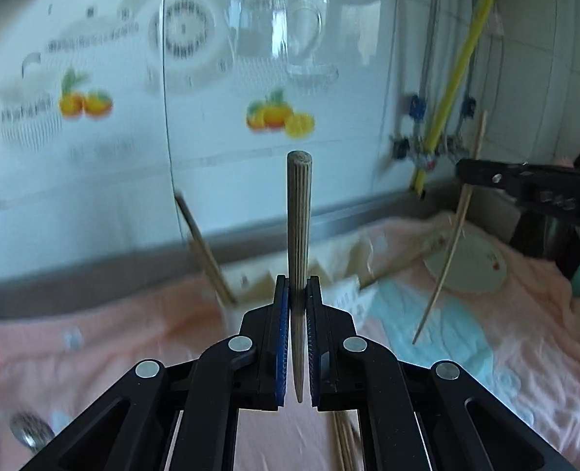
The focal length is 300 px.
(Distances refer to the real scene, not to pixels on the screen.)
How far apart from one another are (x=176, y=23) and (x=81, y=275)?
332 mm

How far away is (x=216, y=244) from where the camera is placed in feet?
1.330

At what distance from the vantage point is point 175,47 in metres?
0.260

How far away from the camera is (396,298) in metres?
0.484

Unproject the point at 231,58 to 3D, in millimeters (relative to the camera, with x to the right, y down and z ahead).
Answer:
(-69, -201, 296)

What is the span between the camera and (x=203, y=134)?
0.335 m

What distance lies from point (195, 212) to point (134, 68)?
0.664 ft

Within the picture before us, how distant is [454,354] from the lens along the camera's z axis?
0.381 metres

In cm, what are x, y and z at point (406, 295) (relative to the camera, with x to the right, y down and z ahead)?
(20.1, 10.8, 48.7)

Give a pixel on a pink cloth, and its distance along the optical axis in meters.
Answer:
(125, 332), 0.359 meters

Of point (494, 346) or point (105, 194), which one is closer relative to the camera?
point (105, 194)

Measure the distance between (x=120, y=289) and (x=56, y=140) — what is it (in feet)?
0.705

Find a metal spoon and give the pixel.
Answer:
(31, 430)

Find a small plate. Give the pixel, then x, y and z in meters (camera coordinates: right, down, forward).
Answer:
[471,278], at (0.345, 0.090, 0.497)

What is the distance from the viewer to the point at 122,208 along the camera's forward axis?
334 millimetres

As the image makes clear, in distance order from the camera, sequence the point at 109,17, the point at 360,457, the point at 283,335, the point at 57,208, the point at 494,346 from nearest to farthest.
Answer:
the point at 283,335, the point at 109,17, the point at 360,457, the point at 57,208, the point at 494,346

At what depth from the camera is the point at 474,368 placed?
35.4cm

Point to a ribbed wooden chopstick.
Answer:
[298, 215]

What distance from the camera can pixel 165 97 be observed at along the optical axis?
0.944 feet

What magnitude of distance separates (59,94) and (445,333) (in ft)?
2.006

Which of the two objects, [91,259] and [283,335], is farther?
[91,259]
